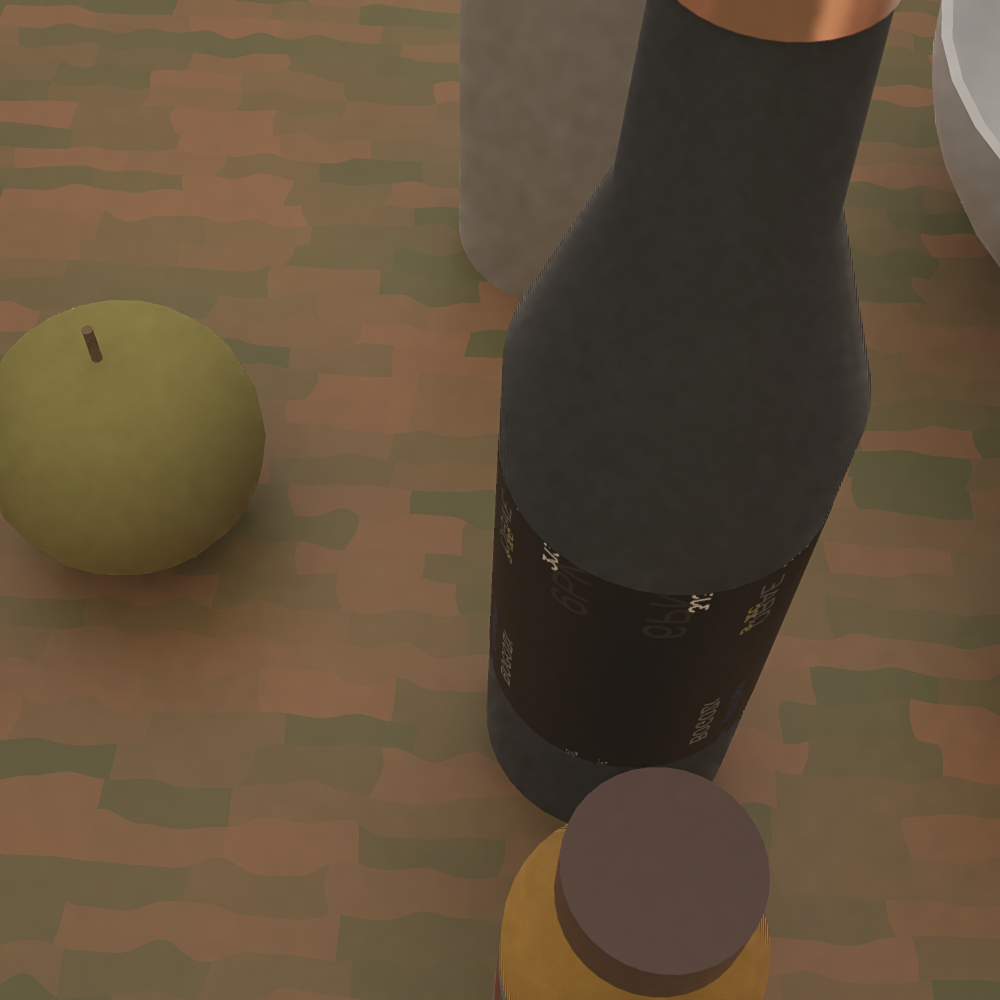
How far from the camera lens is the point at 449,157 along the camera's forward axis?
0.44 meters

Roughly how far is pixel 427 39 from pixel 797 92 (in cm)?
34.1

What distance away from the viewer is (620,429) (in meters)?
0.20

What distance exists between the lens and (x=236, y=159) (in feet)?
1.44

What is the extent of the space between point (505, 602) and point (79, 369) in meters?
0.12

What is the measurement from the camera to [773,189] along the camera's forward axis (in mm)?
170

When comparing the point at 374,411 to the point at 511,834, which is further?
the point at 374,411

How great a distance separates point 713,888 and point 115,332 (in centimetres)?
19.8

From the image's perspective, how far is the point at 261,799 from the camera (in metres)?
0.33

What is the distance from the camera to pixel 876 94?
46.5 centimetres

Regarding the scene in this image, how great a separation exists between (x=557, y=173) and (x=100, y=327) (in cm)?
12.6

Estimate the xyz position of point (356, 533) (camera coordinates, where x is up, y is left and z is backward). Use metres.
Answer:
(-0.009, 0.038, -0.365)

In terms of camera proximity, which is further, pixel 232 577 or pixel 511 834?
pixel 232 577

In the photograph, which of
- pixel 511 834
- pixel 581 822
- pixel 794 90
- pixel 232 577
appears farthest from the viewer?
pixel 232 577

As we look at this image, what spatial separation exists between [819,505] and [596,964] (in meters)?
0.08

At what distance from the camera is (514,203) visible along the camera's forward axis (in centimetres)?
38.0

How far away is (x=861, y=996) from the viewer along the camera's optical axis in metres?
0.30

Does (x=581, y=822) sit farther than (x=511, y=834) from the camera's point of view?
No

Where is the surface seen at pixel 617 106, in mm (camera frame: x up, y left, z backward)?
(99, -30, -346)

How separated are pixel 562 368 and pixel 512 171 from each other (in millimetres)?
181

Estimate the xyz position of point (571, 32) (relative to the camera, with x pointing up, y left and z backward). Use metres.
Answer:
(0.111, -0.017, -0.327)

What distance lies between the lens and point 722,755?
31.6 cm

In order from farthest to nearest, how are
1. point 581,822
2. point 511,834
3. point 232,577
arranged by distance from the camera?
point 232,577 → point 511,834 → point 581,822
